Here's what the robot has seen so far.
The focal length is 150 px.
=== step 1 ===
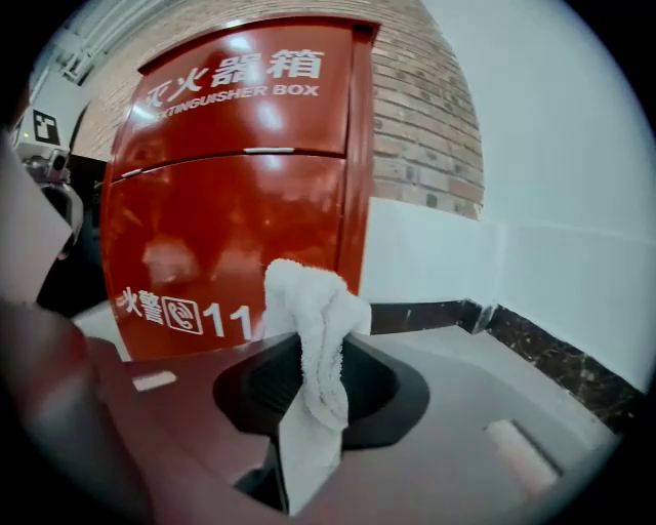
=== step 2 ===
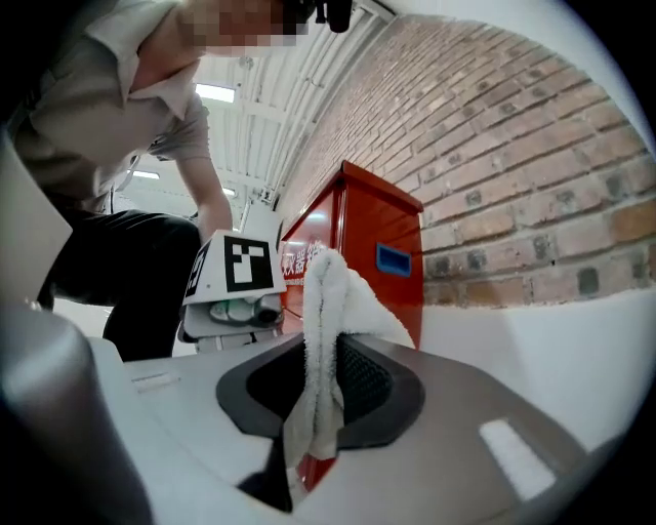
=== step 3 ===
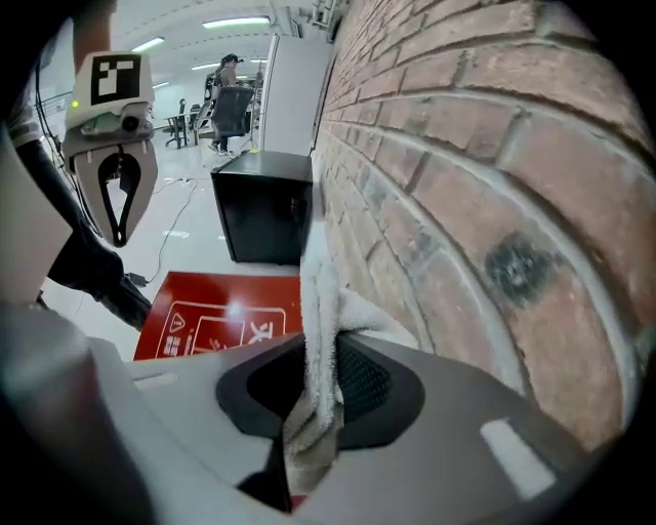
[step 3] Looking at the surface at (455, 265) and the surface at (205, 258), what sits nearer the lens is the surface at (455, 265).
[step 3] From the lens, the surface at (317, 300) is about ten centimetres away.
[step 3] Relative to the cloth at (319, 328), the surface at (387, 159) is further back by nine centimetres.
